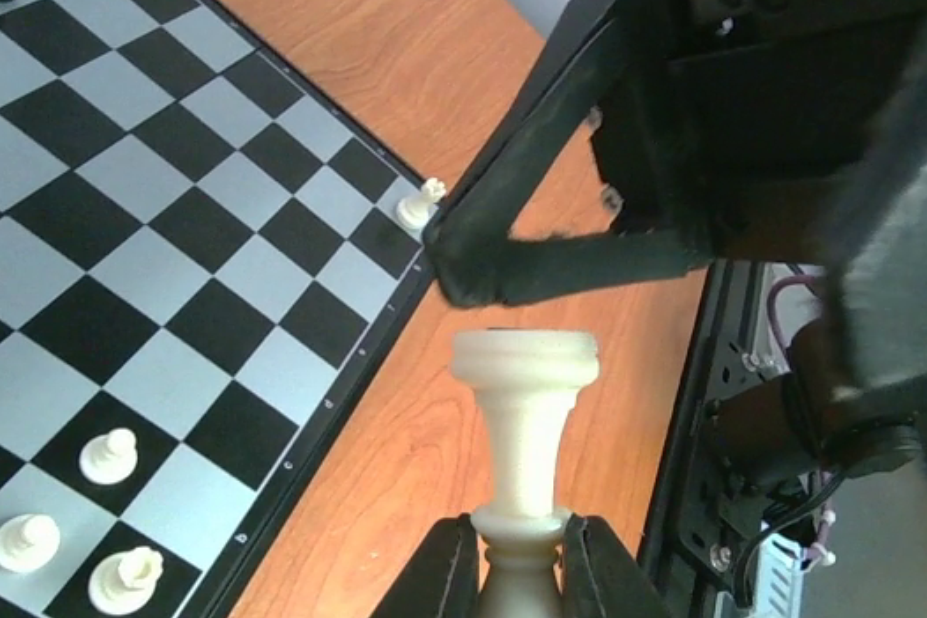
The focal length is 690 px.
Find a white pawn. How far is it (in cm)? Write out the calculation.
Location: (108, 458)
Edges: (100, 437), (121, 482)
Size in pixels = √((121 − 100)² + (482 − 437)²) = 50 px
Actual size ≈ 1.6 cm
Distance = focal length × actual size / size in pixels = 690 × 1.6 / 50 = 22.1 cm
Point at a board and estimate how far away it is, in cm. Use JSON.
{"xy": [187, 264], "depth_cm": 27.2}
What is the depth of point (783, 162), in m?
0.147
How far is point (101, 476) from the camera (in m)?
0.218
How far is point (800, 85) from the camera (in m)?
0.136
